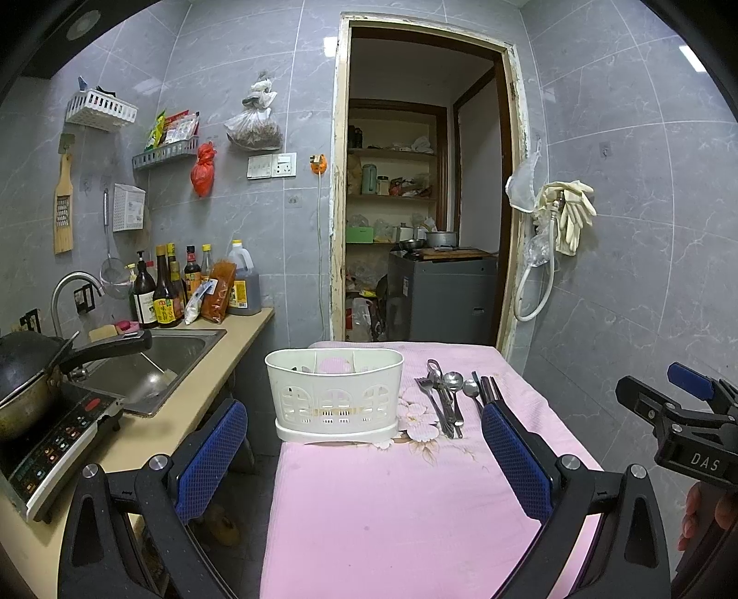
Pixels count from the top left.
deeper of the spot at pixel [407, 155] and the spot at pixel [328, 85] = The spot at pixel [407, 155].
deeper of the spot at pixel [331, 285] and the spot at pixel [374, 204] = The spot at pixel [374, 204].
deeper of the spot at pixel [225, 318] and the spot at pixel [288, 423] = The spot at pixel [225, 318].
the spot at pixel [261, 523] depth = 80 cm.
